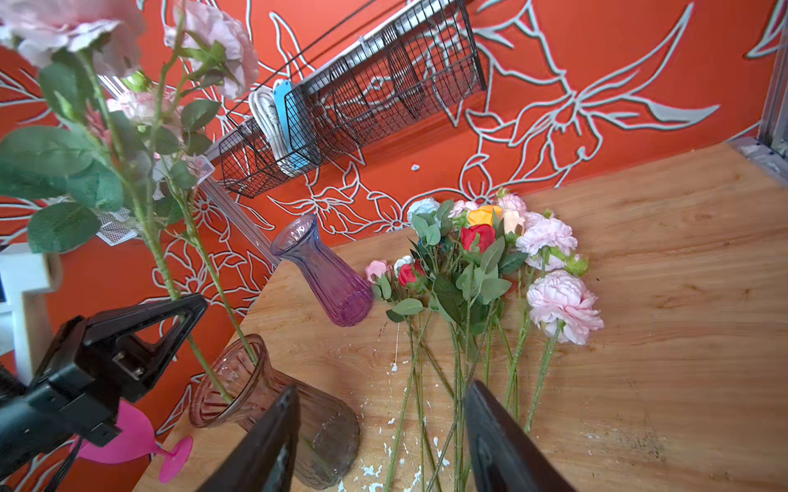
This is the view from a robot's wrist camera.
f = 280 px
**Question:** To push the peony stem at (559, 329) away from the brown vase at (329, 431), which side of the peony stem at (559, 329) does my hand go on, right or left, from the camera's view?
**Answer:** left

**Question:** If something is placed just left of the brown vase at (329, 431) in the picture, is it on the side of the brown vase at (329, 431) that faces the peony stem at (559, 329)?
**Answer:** no

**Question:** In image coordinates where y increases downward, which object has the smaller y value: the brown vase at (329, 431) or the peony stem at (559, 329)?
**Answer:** the peony stem

